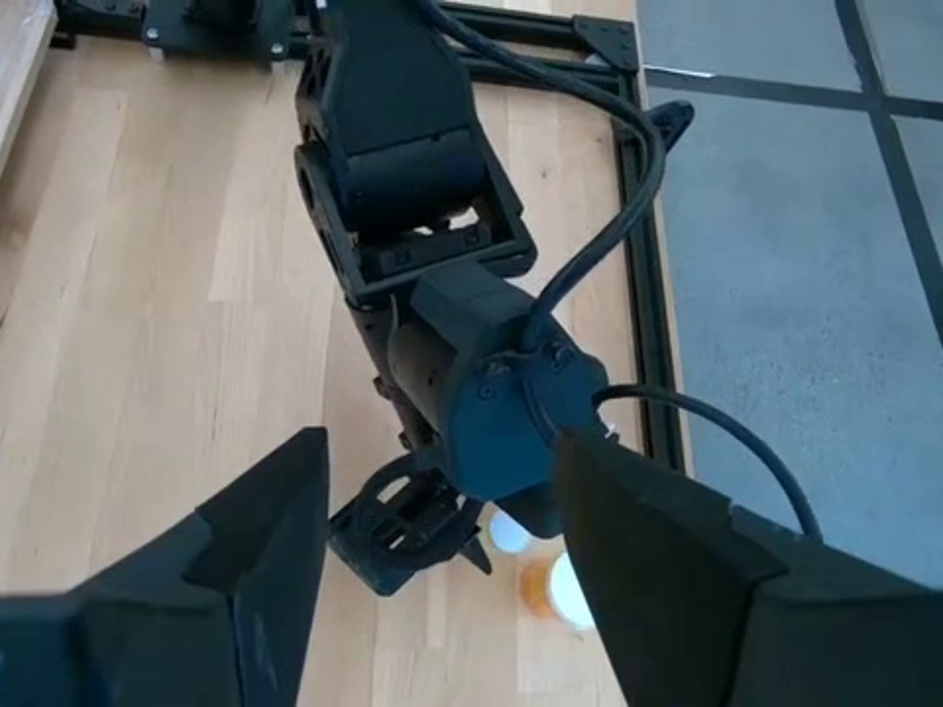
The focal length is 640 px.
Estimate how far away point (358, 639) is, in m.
0.41
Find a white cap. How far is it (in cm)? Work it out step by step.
Pixel: (560, 596)
Endpoints: (554, 564), (578, 628)
Size in the image = sqrt((578 - 554)**2 + (628 - 564)**2) = 68 px
Physical size ~ 3.7 cm
Distance = focal length * physical size / size in the image = 640 * 3.7 / 68 = 34.8 cm
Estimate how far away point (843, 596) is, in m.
0.06
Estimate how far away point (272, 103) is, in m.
0.56
